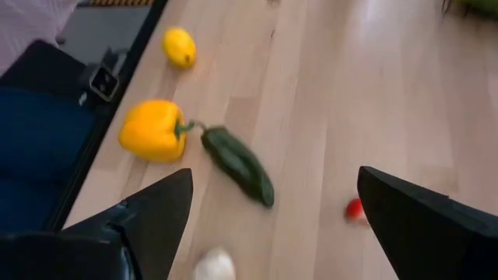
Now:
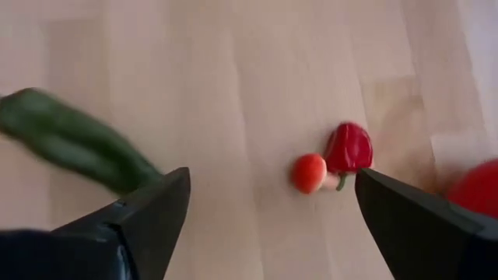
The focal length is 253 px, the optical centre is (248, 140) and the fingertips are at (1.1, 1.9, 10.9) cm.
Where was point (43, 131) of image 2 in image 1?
[223, 145]
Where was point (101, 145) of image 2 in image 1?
[245, 159]
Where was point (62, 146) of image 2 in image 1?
[228, 154]
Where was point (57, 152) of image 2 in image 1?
[225, 157]
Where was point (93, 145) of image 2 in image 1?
[242, 158]
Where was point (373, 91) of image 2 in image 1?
[419, 172]
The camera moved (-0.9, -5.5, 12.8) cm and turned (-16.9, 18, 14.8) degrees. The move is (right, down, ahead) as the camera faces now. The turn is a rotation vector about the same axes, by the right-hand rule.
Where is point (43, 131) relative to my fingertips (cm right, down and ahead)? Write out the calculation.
Match in image 1: (223, 145)
Lens distortion: small
Without the rotation = (223, 145) rotated by (16.9, -18, -14.8) degrees = (127, 84)
Shift in x = 127 - 43 = 84 px
Pixels from centre = 127 - 248 = -121 px
Depth = (focal length * move right - pixels from centre * move ahead) / shift = (253 * (-0.9) - (-121) * 12.8) / 84 = (-227.7 - (-1548.8)) / 84 = 1321.1 / 84 = 15.7 cm
Right of the camera ≈ -12.9 cm
Down from the camera ≈ -0.6 cm
Offset = (right, down, depth) - fingertips = (-12.9, -0.6, 15.7) - (1.1, 1.9, 10.9) = (-14.0, -2.5, 4.8) cm
Is that point where the fingertips would close? no
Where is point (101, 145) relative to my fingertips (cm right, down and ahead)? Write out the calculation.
Match in image 1: (245, 159)
Lens distortion: small
Without the rotation = (245, 159) rotated by (16.9, -18, -14.8) degrees = (157, 94)
Shift in x = 157 - 101 = 56 px
Pixels from centre = 157 - 248 = -91 px
Depth = (focal length * move right - pixels from centre * move ahead) / shift = (253 * (-0.9) - (-91) * 12.8) / 56 = (-227.7 - (-1164.8)) / 56 = 937.1 / 56 = 16.7 cm
Right of the camera = (x - centre x) * depth / focal length = (101 - 248) * 16.7 / 253 = -9.7 cm
Down from the camera = (y - centre y) * depth / focal length = (145 - 140) * 16.7 / 253 = 0.3 cm
Offset = (right, down, depth) - fingertips = (-9.7, 0.3, 16.7) - (1.1, 1.9, 10.9) = (-10.8, -1.6, 5.8) cm
Is that point where the fingertips would close? no
